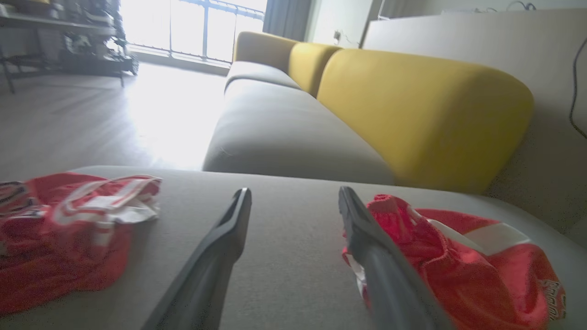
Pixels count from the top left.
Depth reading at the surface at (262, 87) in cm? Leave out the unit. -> 124.6
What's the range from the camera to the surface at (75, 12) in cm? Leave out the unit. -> 181.6
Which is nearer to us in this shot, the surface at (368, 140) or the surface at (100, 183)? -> surface at (100, 183)
